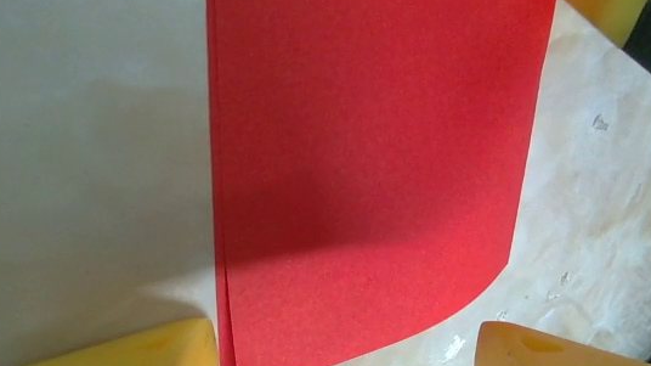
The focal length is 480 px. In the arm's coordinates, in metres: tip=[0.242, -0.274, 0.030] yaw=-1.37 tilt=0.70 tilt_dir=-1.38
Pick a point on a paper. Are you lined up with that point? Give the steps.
Paper: pixel (363, 117)
Going straight down, the gripper lands at: (298, 298)
Gap right in the image ~ 0.018 m
Gap up in the image ~ 0.037 m
Image right, in the arm's axes = (cos(yaw), sin(yaw)) = (cos(-1.37), sin(-1.37)) = (0.199, -0.980)
Image up, in the arm's axes = (-sin(yaw), cos(yaw)) = (0.980, 0.199)
Move = gap right * image right + gap up * image up = 0.018 * (0.199, -0.980) + 0.037 * (0.980, 0.199) = (0.040, -0.010) m
Goal = tip + move = (0.242, -0.274) + (0.040, -0.010) = (0.282, -0.284) m
Length of the move = sqrt(0.040**2 + (-0.010)**2) = 0.041 m
Lined up (within 0.02 m)? 0.041 >= 0.02, so no
